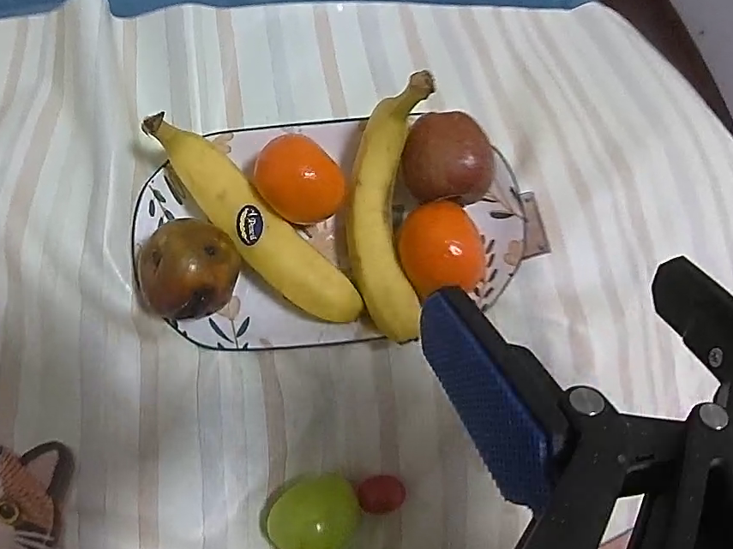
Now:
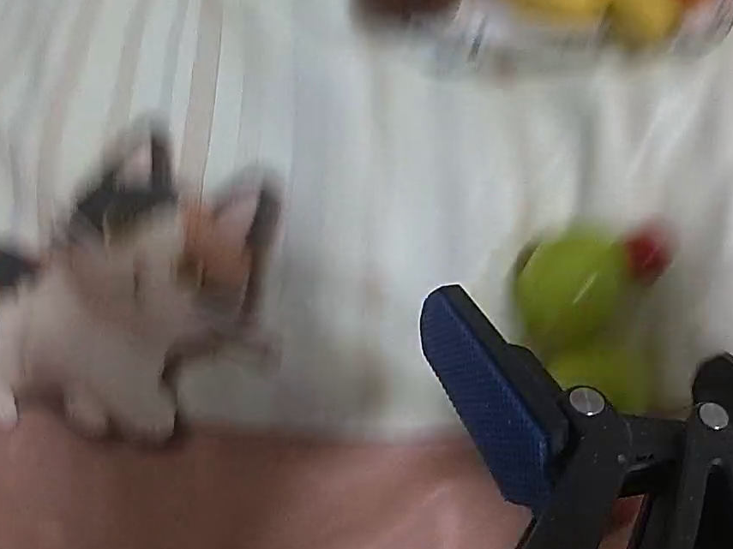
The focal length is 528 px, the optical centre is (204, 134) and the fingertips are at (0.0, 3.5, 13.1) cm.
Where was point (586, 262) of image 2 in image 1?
[326, 504]
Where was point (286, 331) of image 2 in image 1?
out of view
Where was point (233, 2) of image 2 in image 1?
[33, 299]
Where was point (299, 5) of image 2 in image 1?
[88, 304]
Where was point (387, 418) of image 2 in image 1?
out of view
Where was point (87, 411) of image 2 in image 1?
out of view
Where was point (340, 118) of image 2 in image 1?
[119, 404]
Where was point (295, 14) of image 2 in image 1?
[84, 314]
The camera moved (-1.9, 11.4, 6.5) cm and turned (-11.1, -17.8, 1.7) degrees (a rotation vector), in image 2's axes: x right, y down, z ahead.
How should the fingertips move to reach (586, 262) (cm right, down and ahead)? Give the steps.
Same point in image 1: (326, 504)
Lens distortion: too large to triangulate
Depth ≈ 19.2 cm
Right of the camera ≈ 17.7 cm
Down from the camera ≈ 5.9 cm
From the fingertips = (right, down, depth) - fingertips = (17.7, 5.9, 19.2) - (0.0, 3.5, 13.1) = (17.7, 2.4, 6.1) cm
Would closing now pinch that exact spot? no
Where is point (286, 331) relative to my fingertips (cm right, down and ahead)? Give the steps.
Same point in image 1: out of view, so can't triangulate
Depth ≈ 21.8 cm
Right of the camera ≈ 3.6 cm
Down from the camera ≈ 8.7 cm
From the fingertips = (right, down, depth) - fingertips = (3.6, 8.7, 21.8) - (0.0, 3.5, 13.1) = (3.6, 5.2, 8.7) cm
Would closing now pinch that exact spot? no
